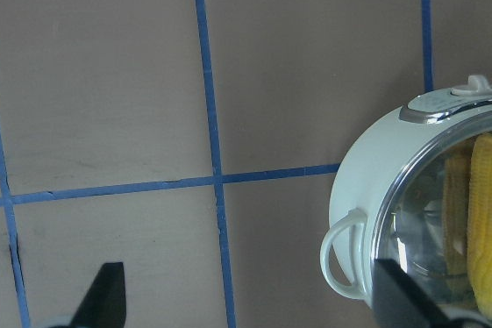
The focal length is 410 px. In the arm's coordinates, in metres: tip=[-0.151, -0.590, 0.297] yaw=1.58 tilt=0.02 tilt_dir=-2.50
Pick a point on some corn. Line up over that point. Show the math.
Corn: at (479, 227)
Where the gripper would land: (228, 151)
Gap right in the picture ≈ 0.236 m
Gap up in the picture ≈ -0.062 m
Picture right, in the arm's axes = (cos(yaw), sin(yaw)) = (cos(1.58), sin(1.58)) = (-0.009, 1.000)
Picture up, in the arm's axes = (-sin(yaw), cos(yaw)) = (-1.000, -0.009)
Move = gap right · picture right + gap up · picture up = 0.236 · (-0.009, 1.000) + (-0.062) · (-1.000, -0.009) = (0.060, 0.237) m
Target = tip + move = (-0.151, -0.590) + (0.060, 0.237) = (-0.091, -0.353) m
Length of the move = √(0.060² + 0.237²) = 0.244 m
Lined up before moving (within 0.02 m)? 0.244 ≥ 0.02, so no
